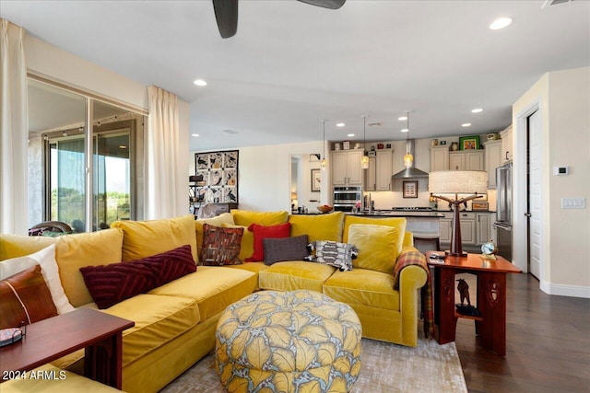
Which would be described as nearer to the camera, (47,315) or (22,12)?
(47,315)

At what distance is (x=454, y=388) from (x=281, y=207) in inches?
248

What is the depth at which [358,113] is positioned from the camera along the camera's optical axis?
4.86m

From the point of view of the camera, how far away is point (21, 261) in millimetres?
1398

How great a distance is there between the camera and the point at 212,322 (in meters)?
2.03

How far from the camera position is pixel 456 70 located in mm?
3188

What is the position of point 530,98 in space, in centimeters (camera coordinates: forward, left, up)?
(376, -316, 132)

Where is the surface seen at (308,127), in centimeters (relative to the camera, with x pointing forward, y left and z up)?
(584, -28, 144)

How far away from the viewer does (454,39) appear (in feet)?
8.32

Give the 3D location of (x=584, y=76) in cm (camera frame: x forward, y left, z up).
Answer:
(319, -330, 137)

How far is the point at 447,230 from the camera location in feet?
20.7

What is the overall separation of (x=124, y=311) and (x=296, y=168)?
8.13 m

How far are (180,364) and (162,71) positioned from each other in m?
3.07

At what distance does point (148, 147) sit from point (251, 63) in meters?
1.89

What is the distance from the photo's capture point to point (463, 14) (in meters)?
2.19

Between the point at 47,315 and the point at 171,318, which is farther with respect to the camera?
the point at 171,318

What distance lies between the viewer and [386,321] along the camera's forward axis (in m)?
2.13

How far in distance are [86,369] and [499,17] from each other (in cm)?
353

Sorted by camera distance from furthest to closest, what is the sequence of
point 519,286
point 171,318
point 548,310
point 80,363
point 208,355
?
point 519,286 → point 548,310 → point 208,355 → point 171,318 → point 80,363

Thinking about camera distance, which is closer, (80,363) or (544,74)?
(80,363)

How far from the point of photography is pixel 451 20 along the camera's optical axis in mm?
2275

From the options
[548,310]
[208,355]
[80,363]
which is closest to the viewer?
[80,363]

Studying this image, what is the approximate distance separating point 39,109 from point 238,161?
5515mm
